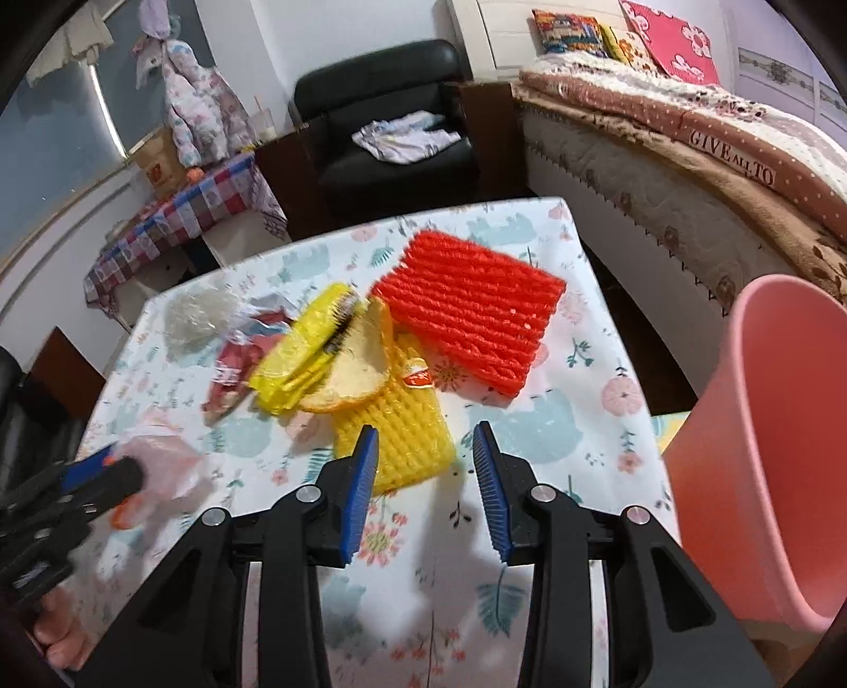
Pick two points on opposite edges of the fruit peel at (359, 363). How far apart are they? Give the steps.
True size ≈ 5.5 cm
Edge pixels: (332, 412), (389, 314)
Apparent size = √((389 - 332)² + (412 - 314)²) = 113 px
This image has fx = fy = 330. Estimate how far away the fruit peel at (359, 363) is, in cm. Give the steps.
Distance = focal length × true size / apparent size = 330 × 5.5 / 113 = 16.1 cm
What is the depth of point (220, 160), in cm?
116.3
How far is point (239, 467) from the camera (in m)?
0.161
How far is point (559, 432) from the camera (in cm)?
13.7
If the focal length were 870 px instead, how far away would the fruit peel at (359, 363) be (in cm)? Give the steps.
Distance = focal length × true size / apparent size = 870 × 5.5 / 113 = 42.3 cm
